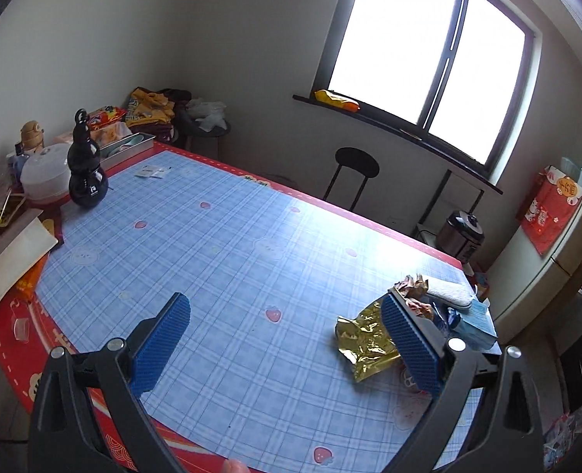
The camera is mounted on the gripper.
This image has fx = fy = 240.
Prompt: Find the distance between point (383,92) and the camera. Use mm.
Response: approx. 1186 mm

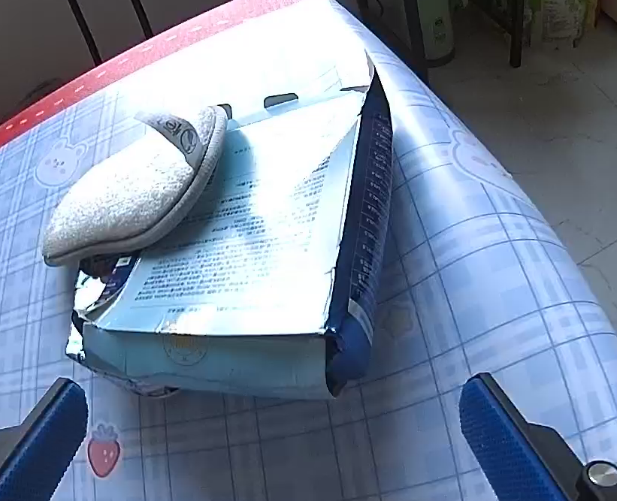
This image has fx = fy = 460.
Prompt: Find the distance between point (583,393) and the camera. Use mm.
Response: approx. 141 mm

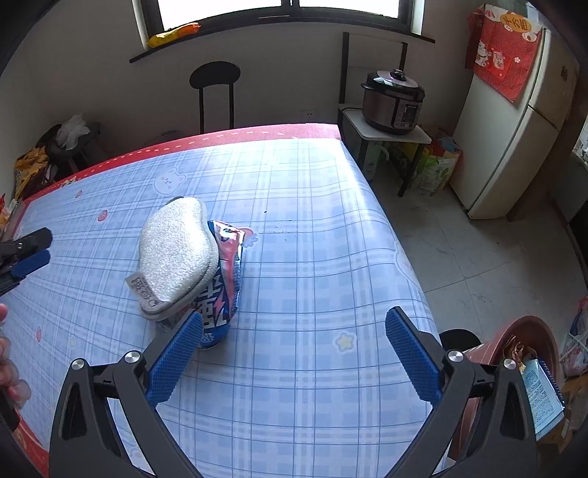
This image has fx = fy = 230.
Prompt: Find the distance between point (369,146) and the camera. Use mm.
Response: approx. 1057 mm

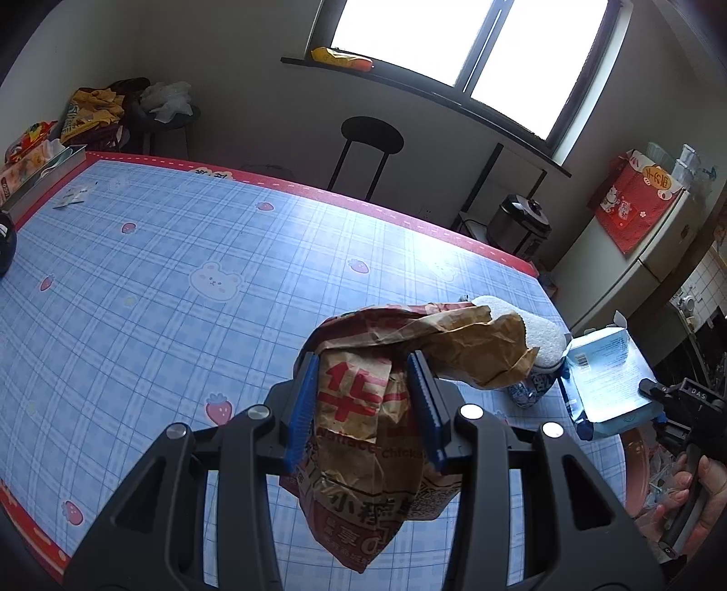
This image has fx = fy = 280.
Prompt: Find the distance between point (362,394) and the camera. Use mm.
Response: approx. 96 mm

